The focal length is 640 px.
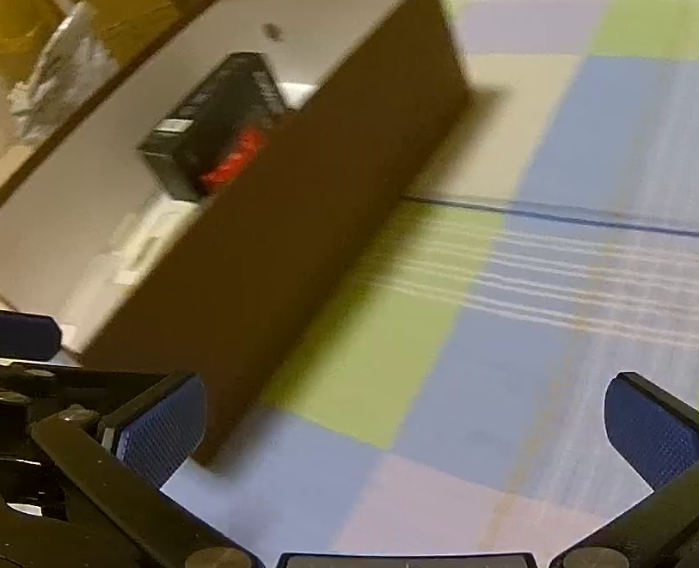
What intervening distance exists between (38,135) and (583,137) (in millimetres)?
1085

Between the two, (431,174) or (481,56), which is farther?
(481,56)

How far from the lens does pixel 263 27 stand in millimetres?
556

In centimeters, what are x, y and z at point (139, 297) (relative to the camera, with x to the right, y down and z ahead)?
(-10.0, 0.8, 29.5)

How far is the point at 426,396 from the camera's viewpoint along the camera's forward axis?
338mm

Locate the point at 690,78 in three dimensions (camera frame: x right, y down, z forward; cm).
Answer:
(24.8, -14.7, 40.5)

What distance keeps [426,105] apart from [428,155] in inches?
1.46

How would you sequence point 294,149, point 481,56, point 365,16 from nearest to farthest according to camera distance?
point 294,149
point 365,16
point 481,56

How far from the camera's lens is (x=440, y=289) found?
0.382m

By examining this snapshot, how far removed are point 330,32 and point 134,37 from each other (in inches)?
35.27

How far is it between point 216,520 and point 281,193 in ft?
0.606

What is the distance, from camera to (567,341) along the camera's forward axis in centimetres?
32.5

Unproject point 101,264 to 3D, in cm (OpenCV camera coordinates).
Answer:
(-21.7, -1.4, 53.3)

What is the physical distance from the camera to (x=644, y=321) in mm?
312

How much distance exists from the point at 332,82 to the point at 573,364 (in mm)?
205

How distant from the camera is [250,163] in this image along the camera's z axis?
0.326 metres

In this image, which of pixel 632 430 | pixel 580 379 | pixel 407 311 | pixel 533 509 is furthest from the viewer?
pixel 407 311

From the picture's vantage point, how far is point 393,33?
38.4cm

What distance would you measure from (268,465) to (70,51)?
106.9cm

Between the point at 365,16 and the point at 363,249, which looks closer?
the point at 363,249

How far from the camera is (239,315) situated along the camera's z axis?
350mm

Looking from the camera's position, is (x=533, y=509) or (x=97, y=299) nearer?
(x=533, y=509)

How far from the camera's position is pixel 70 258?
20.11 inches
